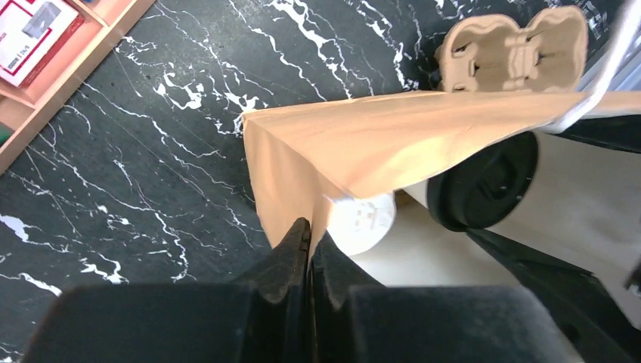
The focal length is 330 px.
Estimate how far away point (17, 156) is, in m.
0.27
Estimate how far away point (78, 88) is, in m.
0.28
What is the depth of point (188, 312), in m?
0.03
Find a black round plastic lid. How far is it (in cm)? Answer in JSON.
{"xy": [475, 192], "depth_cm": 20.5}
